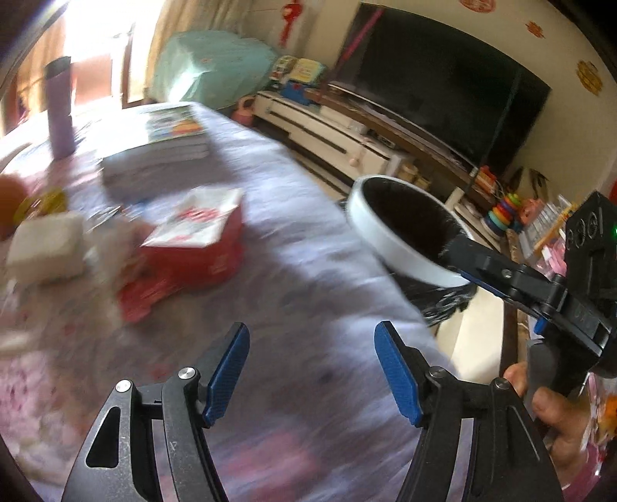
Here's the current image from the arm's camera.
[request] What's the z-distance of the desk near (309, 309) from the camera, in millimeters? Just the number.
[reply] 175
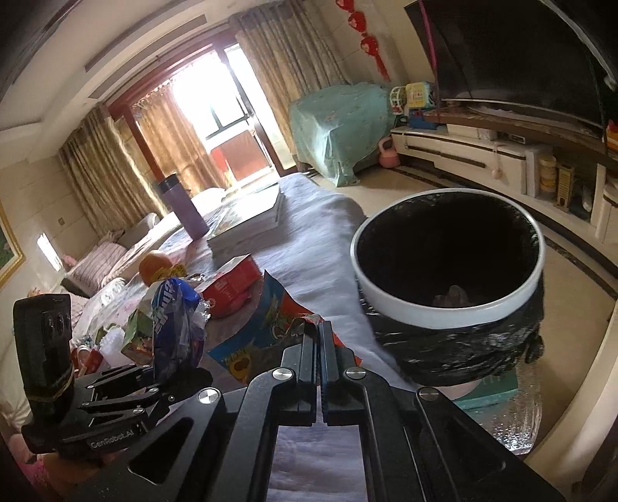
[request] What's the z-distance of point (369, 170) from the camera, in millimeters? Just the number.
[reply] 1653
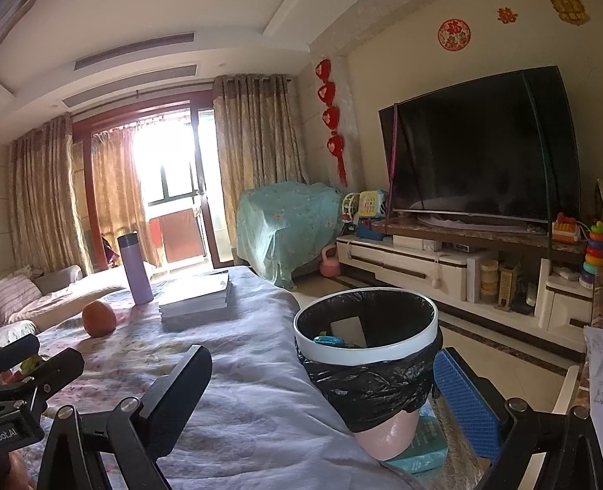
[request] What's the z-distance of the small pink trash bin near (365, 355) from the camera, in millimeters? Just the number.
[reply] 234
